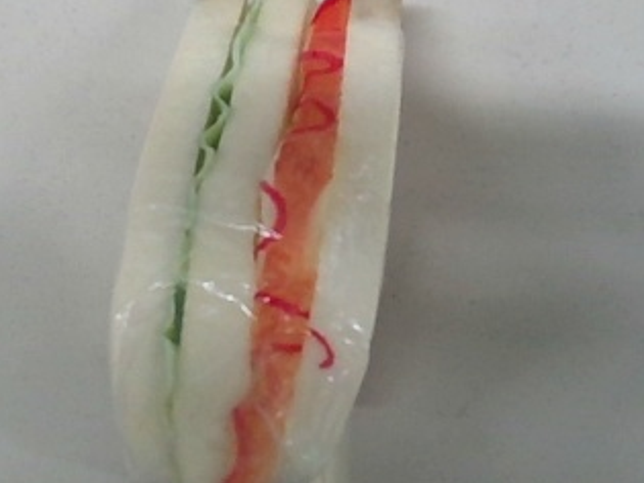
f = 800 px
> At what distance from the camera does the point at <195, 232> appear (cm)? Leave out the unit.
14.0
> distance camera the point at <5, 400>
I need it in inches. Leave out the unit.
9.7
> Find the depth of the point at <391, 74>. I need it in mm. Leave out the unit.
159
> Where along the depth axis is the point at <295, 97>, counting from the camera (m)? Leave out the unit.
0.157
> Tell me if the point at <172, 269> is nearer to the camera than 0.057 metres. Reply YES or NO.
NO
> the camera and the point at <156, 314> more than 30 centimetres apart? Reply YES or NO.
NO
